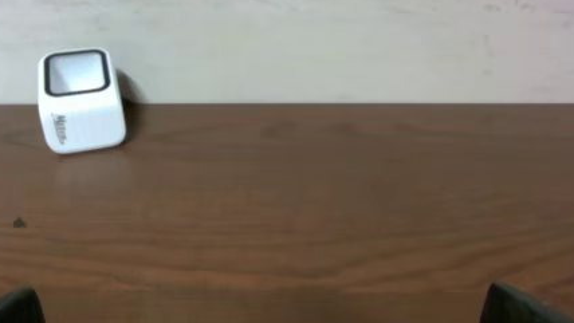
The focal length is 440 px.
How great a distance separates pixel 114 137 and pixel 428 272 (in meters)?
0.353

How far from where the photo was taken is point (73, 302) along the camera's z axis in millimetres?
297

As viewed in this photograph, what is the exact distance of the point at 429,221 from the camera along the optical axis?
38.9cm

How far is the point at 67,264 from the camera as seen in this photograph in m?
0.328

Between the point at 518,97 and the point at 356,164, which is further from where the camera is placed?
the point at 518,97

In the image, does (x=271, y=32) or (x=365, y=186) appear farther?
(x=271, y=32)

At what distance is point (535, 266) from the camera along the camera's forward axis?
346mm

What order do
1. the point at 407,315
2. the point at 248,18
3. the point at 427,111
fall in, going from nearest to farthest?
1. the point at 407,315
2. the point at 248,18
3. the point at 427,111

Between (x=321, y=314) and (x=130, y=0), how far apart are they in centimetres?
44.4

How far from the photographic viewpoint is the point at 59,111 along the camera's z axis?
0.447 m

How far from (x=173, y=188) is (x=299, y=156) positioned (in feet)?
0.465

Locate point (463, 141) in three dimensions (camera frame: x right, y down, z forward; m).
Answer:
(0.204, -0.023, 0.521)

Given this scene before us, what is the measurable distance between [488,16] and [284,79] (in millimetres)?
264

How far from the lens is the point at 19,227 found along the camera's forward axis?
366mm

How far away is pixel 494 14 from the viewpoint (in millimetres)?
557

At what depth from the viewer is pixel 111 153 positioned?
480 millimetres

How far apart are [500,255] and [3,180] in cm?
47.2

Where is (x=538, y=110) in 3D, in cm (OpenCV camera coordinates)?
(33.4, -6.8, 60.3)

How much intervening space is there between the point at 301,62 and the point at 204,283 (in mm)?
352

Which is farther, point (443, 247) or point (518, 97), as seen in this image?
point (518, 97)

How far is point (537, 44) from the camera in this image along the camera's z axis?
0.579 m

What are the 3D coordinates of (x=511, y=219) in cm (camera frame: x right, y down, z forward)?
(19.8, 5.1, 39.7)

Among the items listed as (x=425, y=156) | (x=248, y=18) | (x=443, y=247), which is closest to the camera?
(x=443, y=247)
